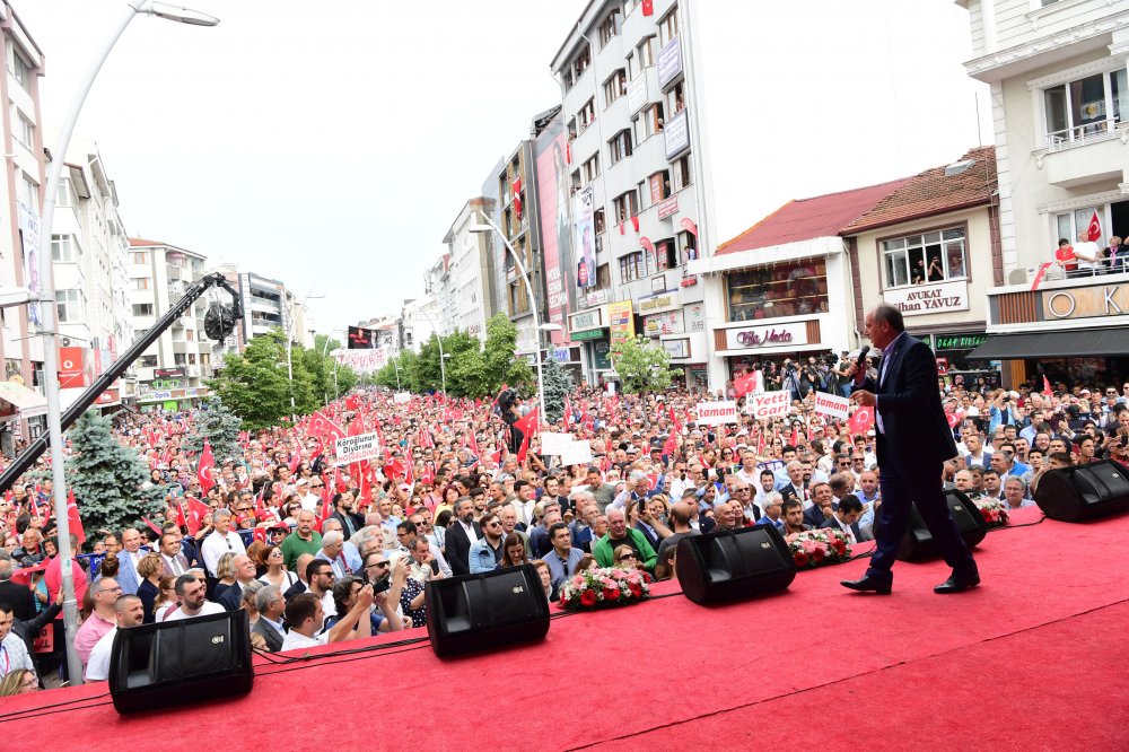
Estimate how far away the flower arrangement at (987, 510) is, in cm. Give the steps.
Endpoints: (980, 494), (1001, 526)
Real size ≈ 30.7 cm
Size in pixels = √((1001 - 980)² + (526 - 494)²) = 38 px
Focal length ≈ 850 px
Distance = focal length × real size / size in pixels = 850 × 30.7 / 38 = 686.7 cm
